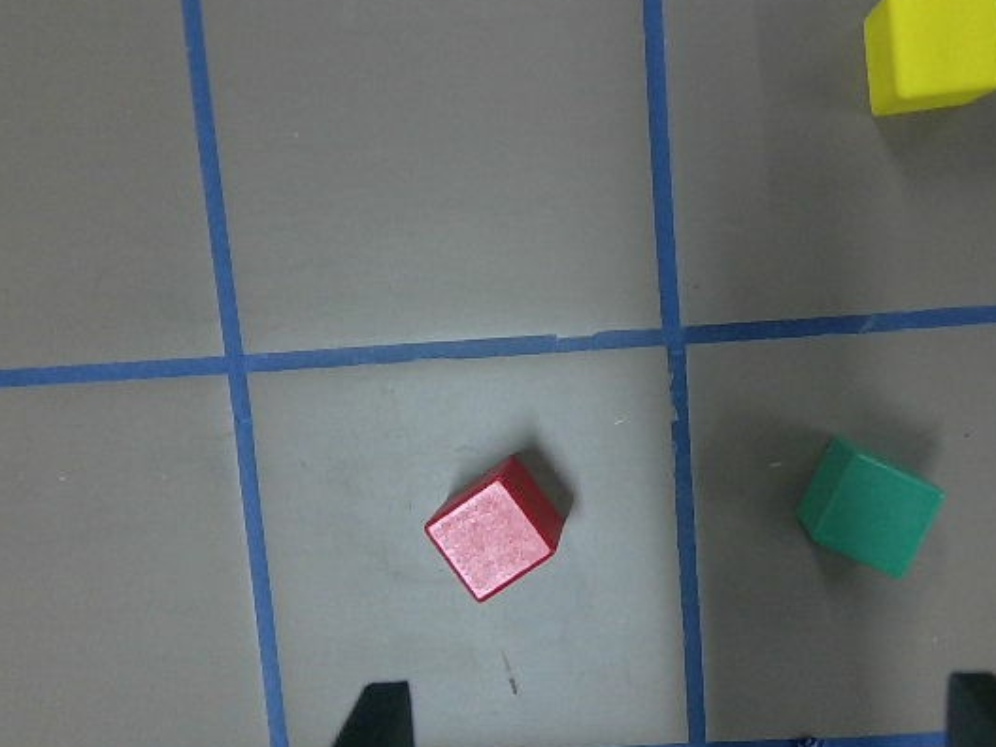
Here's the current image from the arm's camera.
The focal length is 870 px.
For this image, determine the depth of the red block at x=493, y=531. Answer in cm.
~43.2 cm
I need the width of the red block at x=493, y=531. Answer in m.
~0.061 m
